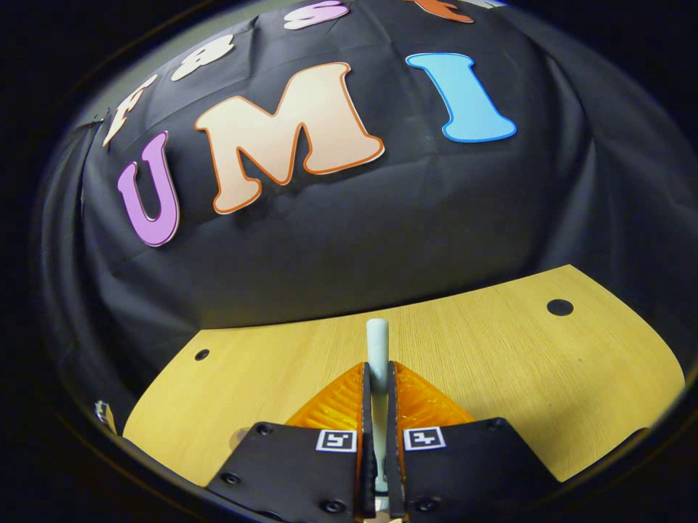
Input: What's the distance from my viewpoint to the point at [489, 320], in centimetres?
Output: 34
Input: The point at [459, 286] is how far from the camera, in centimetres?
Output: 47
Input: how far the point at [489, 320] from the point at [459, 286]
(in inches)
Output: 5
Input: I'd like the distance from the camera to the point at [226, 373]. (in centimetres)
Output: 41
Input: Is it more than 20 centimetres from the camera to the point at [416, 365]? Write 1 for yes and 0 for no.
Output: 1
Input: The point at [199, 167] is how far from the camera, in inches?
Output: 16
